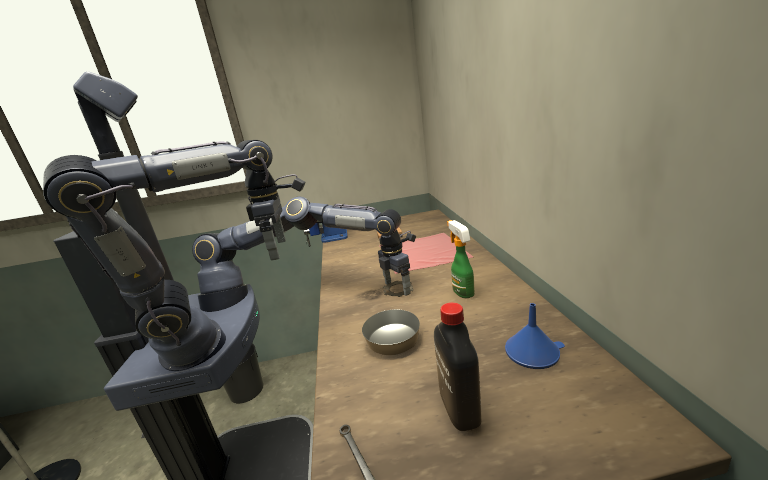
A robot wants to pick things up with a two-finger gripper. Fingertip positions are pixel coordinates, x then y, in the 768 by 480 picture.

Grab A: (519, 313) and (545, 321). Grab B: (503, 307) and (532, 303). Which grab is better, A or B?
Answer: A

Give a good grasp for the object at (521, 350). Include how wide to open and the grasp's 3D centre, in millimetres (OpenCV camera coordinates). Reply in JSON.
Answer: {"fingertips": [[519, 320], [547, 316]], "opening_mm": 60, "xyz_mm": [325, 171, 744]}

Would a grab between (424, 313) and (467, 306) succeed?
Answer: No

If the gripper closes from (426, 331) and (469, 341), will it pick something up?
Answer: No

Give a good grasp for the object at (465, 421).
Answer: [[431, 330], [473, 317]]

